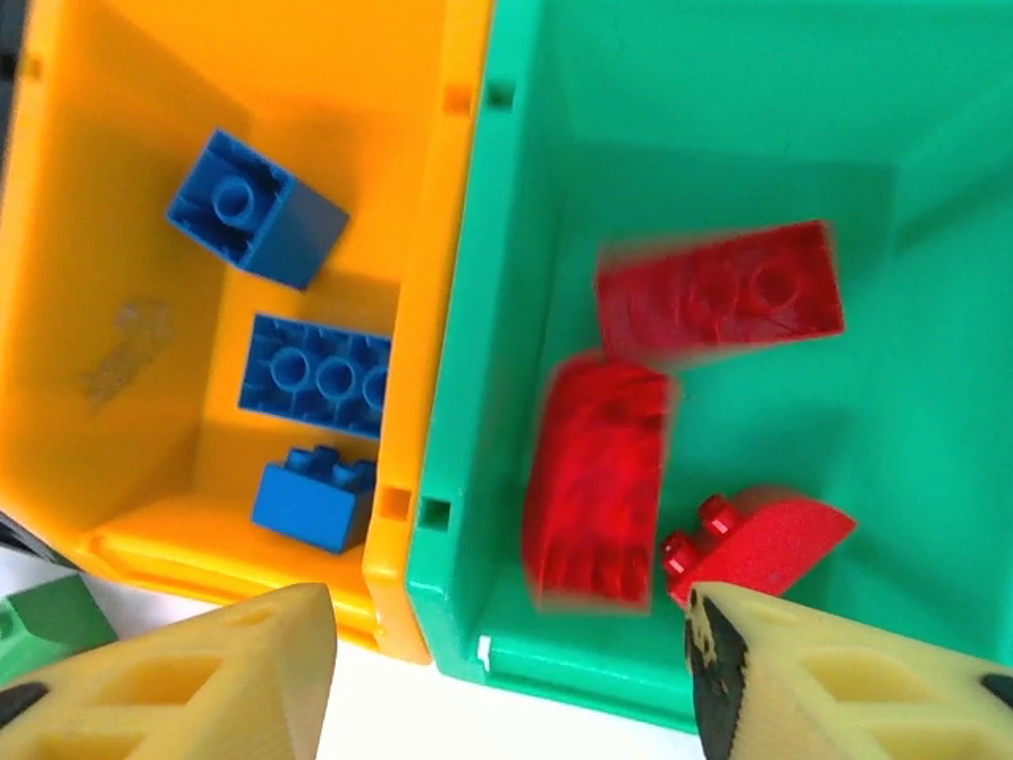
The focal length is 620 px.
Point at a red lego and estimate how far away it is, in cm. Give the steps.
Pixel: (765, 537)
Endpoints: (663, 554), (853, 529)
Span in pixels = √((853 - 663)² + (554 - 529)²) = 192 px
Physical span ≈ 4.8 cm
Depth = focal length · physical span / span in pixels = 620 · 4.8 / 192 = 15.5 cm
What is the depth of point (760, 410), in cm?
19.0
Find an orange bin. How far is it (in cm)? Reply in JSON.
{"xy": [132, 455], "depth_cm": 19.8}
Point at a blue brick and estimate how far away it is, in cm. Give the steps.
Pixel: (238, 205)
Endpoints: (229, 262), (285, 170)
Span in pixels = √((285 - 229)² + (262 - 170)²) = 108 px
Physical span ≈ 3.2 cm
Depth = focal length · physical span / span in pixels = 620 · 3.2 / 108 = 18.4 cm
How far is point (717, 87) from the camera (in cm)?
15.4
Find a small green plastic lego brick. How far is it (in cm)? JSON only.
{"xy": [51, 621], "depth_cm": 22.3}
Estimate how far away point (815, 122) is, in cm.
16.1
